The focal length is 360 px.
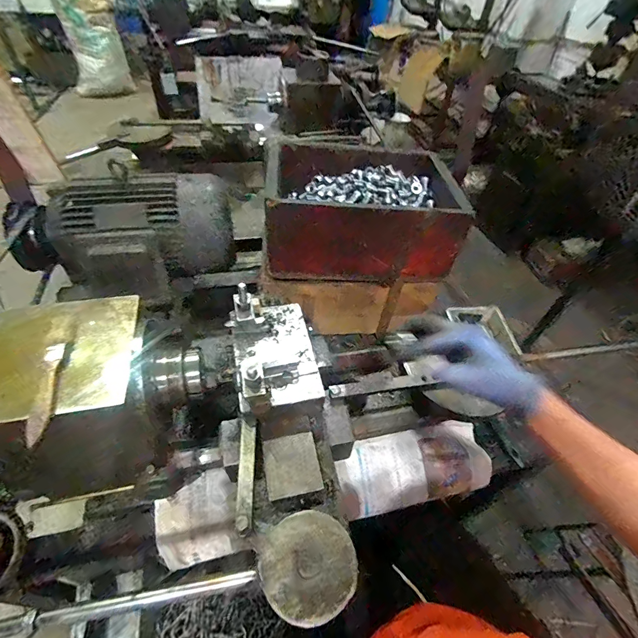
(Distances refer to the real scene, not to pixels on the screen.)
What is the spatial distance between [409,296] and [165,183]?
50.7 centimetres

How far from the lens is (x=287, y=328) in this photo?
56.1cm

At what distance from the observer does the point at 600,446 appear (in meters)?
0.351

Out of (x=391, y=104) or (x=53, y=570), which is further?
(x=391, y=104)

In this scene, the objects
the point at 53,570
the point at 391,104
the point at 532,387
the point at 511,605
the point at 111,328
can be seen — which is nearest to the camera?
the point at 532,387

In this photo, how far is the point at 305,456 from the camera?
18.42 inches

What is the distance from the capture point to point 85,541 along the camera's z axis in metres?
0.539

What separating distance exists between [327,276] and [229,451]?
13.80 inches

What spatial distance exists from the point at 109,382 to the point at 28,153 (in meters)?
0.674

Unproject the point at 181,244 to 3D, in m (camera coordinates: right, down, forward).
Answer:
(-0.248, -0.134, 0.651)

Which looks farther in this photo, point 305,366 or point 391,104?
point 391,104

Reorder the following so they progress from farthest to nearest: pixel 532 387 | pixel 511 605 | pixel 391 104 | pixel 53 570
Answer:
1. pixel 391 104
2. pixel 511 605
3. pixel 53 570
4. pixel 532 387

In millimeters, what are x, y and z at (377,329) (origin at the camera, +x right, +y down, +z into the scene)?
(128, 22, 787)

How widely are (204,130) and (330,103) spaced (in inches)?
16.71

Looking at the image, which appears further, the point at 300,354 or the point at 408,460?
the point at 408,460

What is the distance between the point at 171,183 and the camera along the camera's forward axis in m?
0.651

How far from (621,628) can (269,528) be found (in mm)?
625

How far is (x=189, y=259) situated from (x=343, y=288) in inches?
11.54

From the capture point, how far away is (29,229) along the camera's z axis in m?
0.649

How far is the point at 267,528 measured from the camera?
40.0 centimetres

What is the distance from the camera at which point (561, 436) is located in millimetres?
359

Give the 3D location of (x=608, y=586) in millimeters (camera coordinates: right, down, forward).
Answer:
(481, 445, 600)

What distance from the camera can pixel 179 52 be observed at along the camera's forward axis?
2.296m
